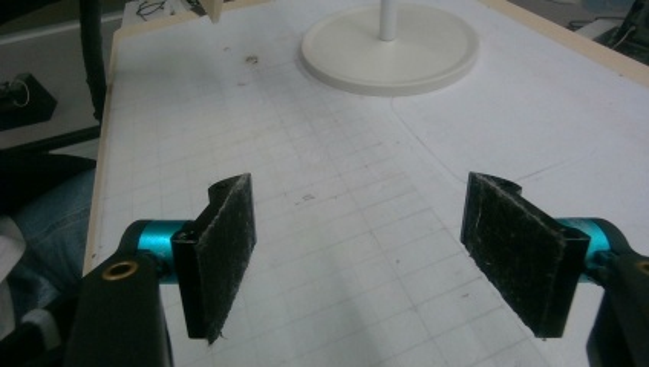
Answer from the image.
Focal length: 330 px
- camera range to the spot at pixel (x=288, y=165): 11.2in
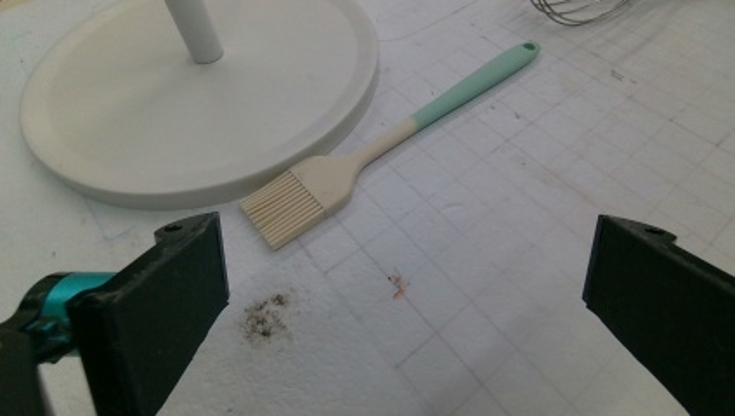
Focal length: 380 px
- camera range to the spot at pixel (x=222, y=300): 3.6in
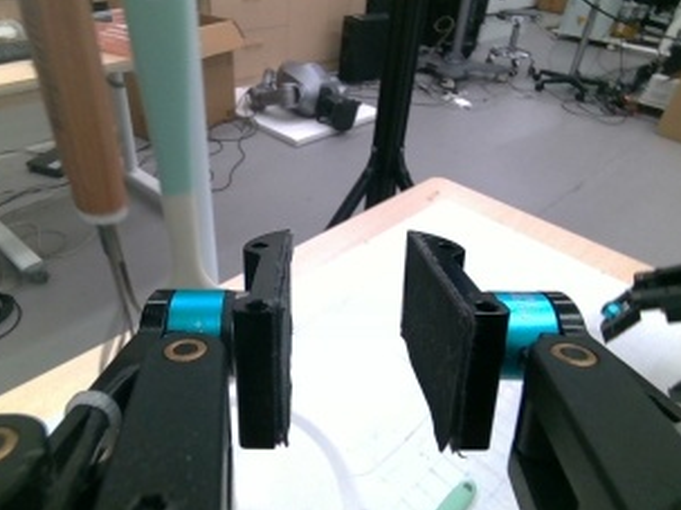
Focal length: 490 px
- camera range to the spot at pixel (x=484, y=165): 95.1in
